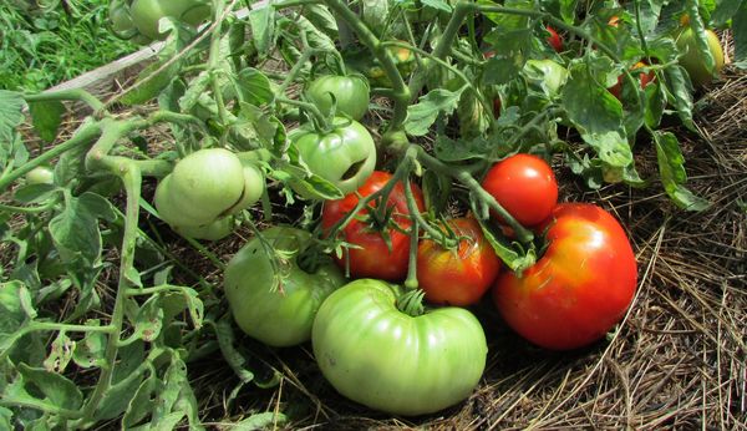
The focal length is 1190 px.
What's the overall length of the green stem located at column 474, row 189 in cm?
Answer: ~9.9 centimeters
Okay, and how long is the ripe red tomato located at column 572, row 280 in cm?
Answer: ~9.4 centimeters
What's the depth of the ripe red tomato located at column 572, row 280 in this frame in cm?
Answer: ~75.1 centimeters
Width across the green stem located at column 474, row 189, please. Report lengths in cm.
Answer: ~0.7 centimeters
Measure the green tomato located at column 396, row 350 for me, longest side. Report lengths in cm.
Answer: ~10.6 centimeters
